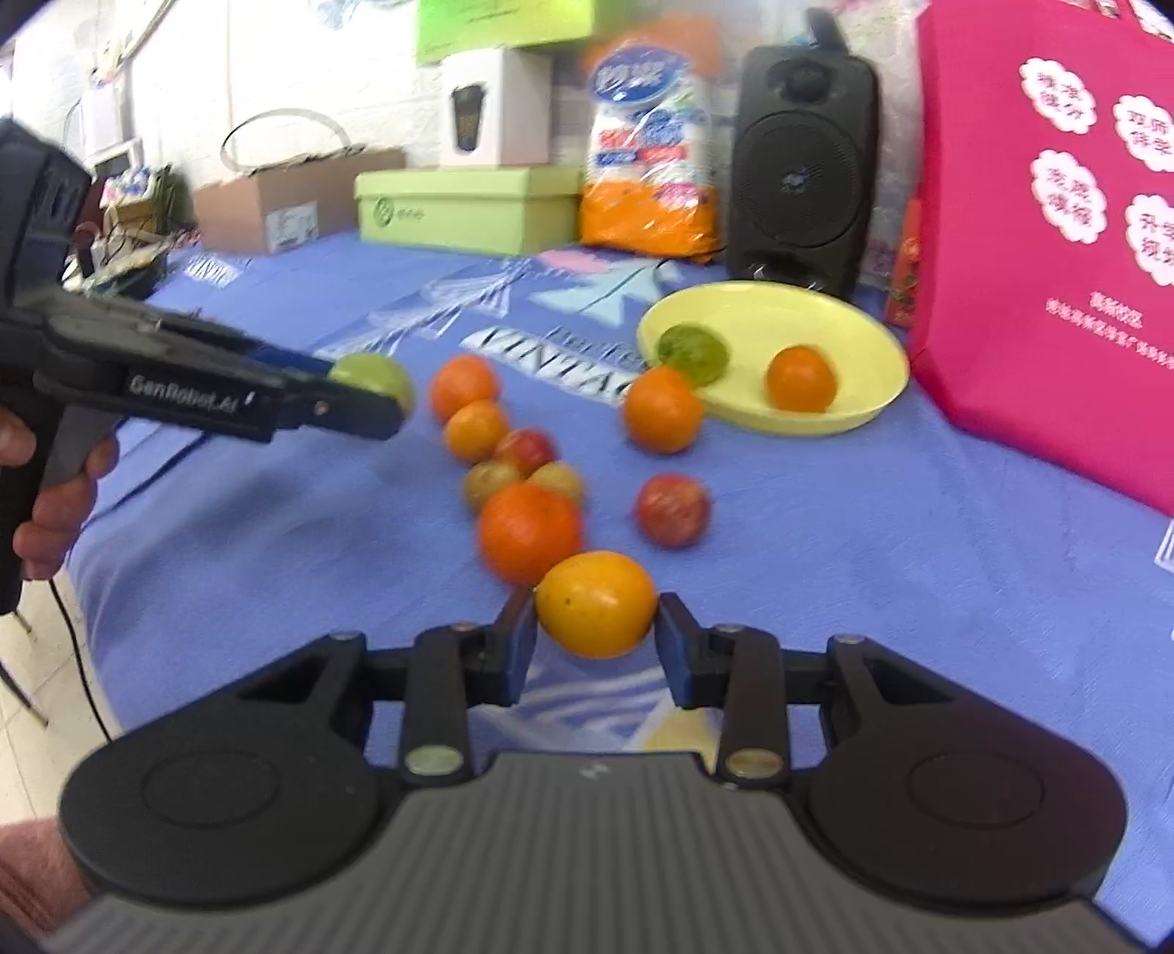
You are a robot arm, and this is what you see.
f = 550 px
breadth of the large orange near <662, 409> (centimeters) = 3.9
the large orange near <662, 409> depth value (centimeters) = 26.7
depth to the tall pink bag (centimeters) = 25.5
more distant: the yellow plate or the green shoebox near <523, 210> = green shoebox
